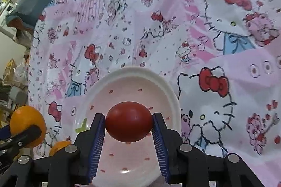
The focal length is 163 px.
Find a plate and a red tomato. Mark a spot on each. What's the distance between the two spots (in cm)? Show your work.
Plate: pixel (134, 175), depth ≈ 19.5 cm
Red tomato: pixel (129, 121), depth ≈ 11.4 cm
Gap across the image ≈ 10.5 cm
Depth gap = 19.5 − 11.4 = 8.1 cm
Straight-line distance = √(gap across the image² + depth gap²) = √(10.5² + 8.1²) = 13.3 cm
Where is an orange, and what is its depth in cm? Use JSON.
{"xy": [26, 124], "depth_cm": 18.2}
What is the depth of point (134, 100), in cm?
26.7
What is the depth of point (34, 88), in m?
0.45
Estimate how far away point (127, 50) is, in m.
0.31
